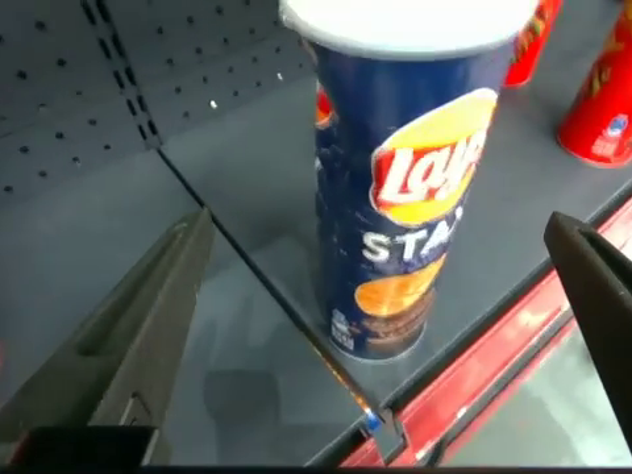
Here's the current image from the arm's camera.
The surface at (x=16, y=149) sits 33.0 centimeters from the camera.
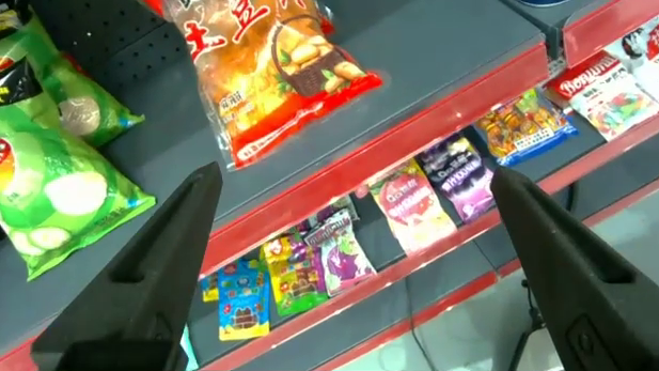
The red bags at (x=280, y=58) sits 33.8 centimeters from the camera.
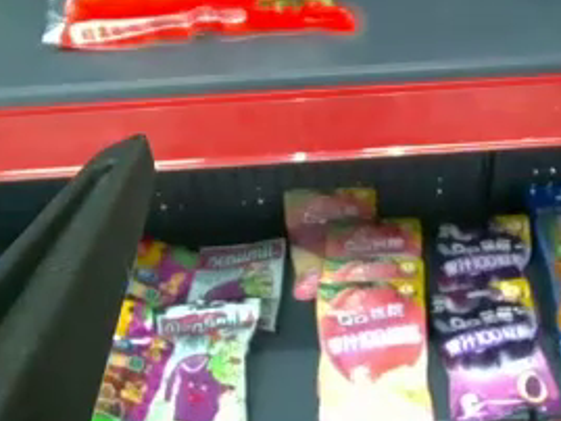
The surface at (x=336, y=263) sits 76.8 centimeters from the camera.
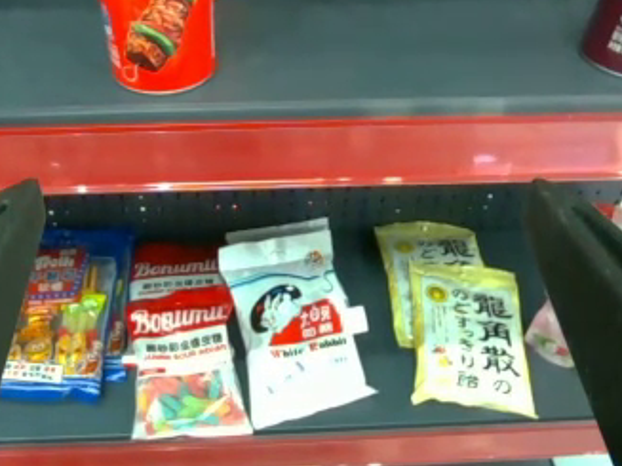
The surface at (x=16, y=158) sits 35.1 centimeters from the camera.
